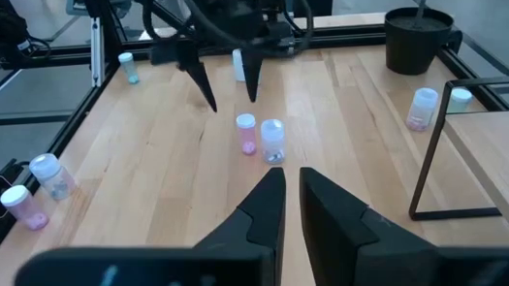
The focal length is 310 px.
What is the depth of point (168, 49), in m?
0.36
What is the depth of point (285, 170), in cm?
45.1
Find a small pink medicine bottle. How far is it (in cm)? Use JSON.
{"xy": [16, 199], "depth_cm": 36.7}
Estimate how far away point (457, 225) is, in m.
0.36
